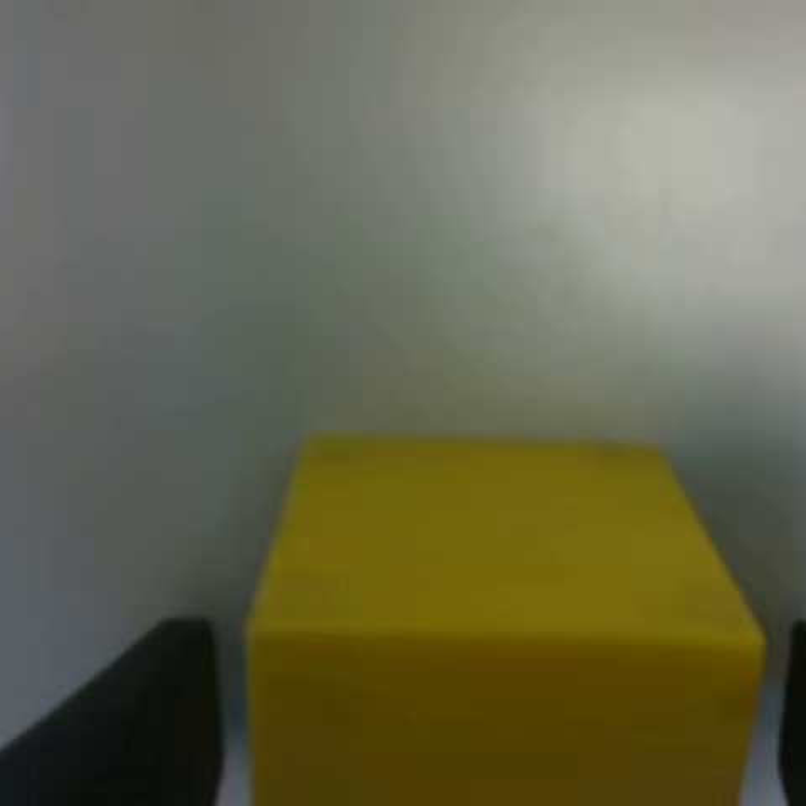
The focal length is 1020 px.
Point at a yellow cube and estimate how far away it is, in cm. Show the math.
Position in the image: (494, 622)
Endpoints: (251, 621), (754, 621)
Apparent size = 754 − 251 = 503 px
Physical size ≈ 5.0 cm
Depth = focal length × physical size ÷ apparent size = 1020 × 5.0 ÷ 503 = 10.1 cm
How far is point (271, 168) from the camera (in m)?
0.119
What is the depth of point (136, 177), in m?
0.120
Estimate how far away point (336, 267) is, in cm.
12.4
